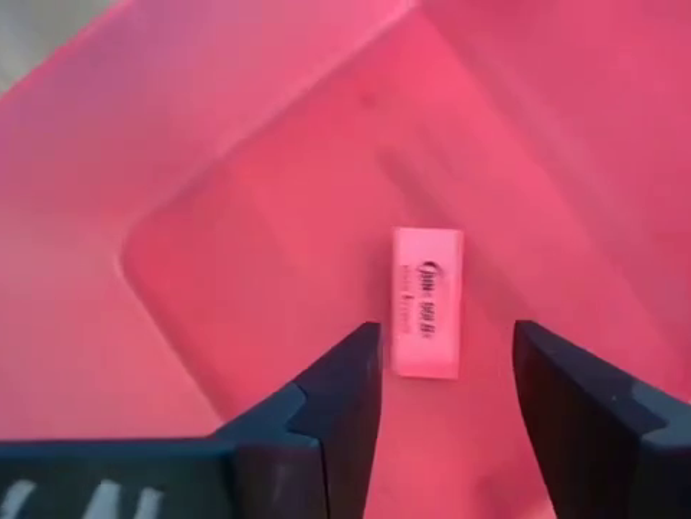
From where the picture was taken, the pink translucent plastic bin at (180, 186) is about 7 in away.
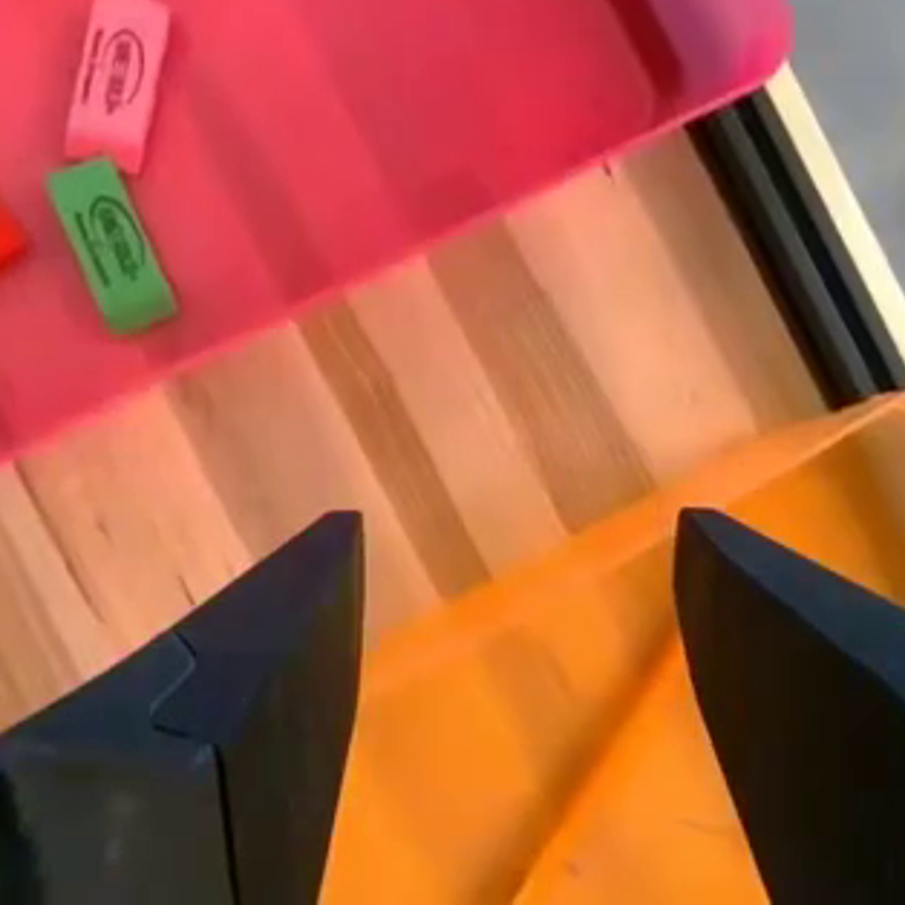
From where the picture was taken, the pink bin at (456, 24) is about 12 in away.
